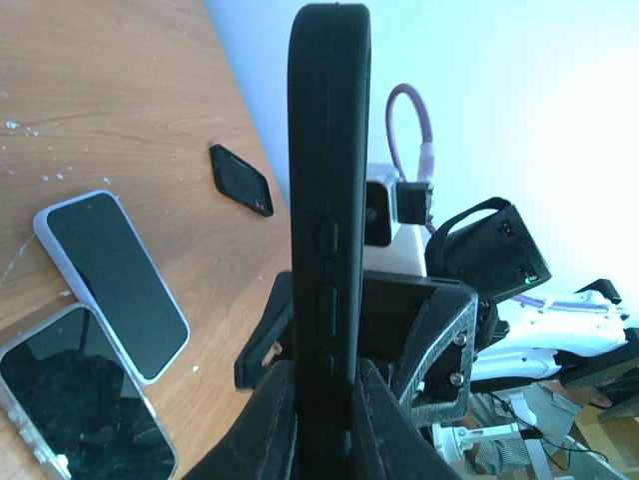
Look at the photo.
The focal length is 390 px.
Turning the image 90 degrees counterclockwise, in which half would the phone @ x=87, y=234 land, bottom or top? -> Bottom
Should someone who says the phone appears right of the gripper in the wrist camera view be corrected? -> Yes
